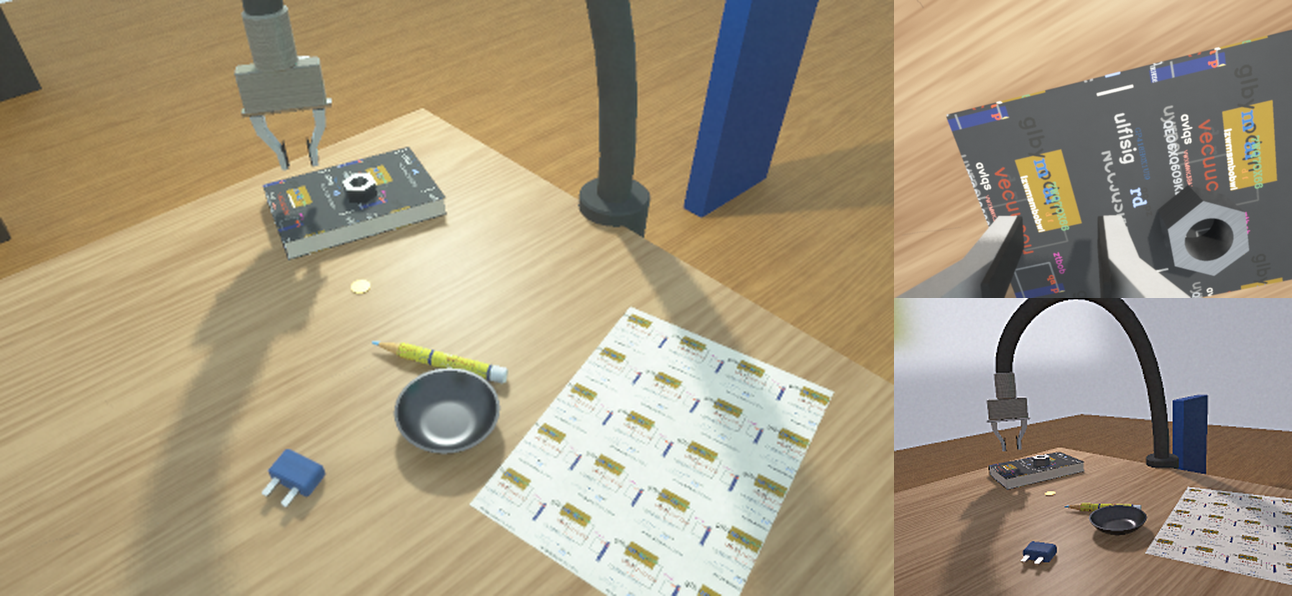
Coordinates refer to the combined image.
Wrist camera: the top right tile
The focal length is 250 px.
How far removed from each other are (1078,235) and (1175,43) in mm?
127

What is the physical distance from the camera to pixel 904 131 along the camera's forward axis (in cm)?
16.1

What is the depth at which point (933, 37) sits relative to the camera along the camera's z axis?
14.7 cm

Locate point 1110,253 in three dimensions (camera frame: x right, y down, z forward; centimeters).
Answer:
(0.5, 3.1, 7.6)

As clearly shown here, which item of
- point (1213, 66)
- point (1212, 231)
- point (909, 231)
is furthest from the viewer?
point (909, 231)

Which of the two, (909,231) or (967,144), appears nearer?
(967,144)

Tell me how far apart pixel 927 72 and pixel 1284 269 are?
24.8 centimetres

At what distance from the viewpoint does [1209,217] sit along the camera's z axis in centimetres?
12.5

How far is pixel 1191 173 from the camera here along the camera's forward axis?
0.463 ft

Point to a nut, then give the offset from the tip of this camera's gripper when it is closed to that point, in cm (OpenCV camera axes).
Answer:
(1210, 243), offset (7.8, 2.0, 4.2)

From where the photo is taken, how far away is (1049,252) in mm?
153

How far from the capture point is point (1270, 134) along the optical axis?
0.446ft

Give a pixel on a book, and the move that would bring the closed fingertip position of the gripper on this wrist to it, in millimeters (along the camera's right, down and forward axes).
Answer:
[1141,164], offset (39, -24, 40)

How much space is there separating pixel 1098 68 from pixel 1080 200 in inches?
3.09

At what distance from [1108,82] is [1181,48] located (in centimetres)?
5.6

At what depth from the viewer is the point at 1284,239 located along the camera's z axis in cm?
15.3

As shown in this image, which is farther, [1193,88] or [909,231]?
[909,231]

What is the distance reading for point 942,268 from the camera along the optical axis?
18.7cm

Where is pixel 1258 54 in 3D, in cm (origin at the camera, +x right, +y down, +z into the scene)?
(8.2, -4.6, 12.6)
